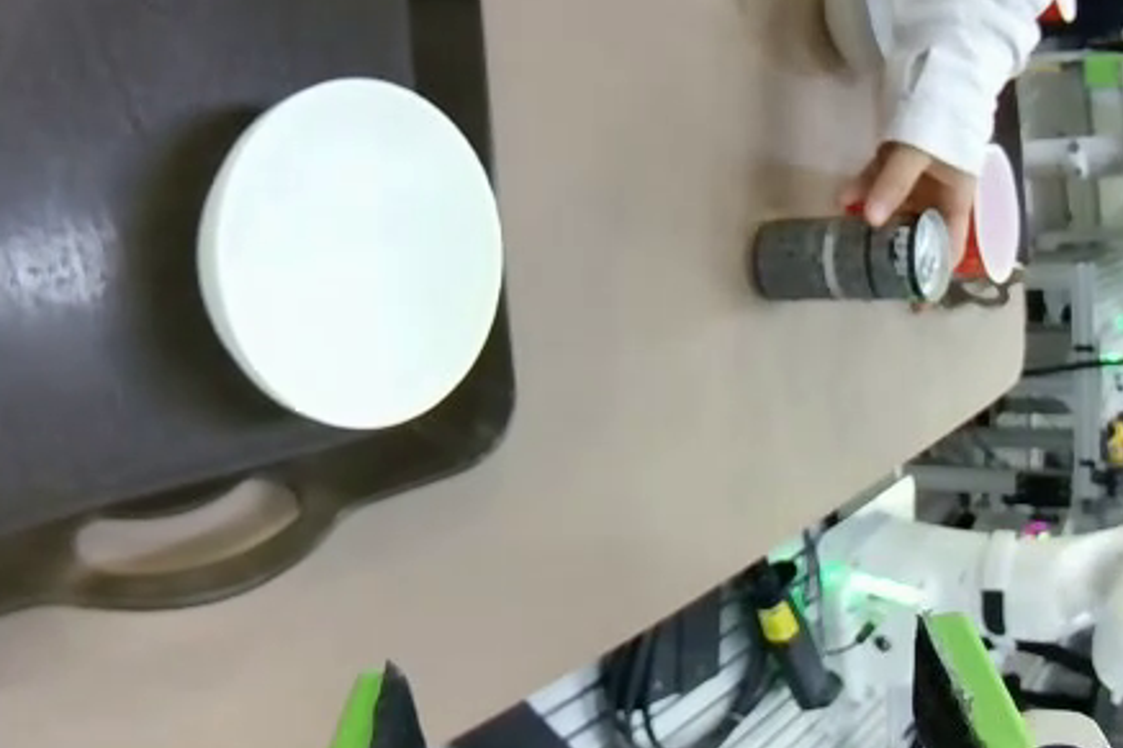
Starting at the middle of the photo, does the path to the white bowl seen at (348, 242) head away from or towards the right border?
away from

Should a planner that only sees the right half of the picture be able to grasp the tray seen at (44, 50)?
no

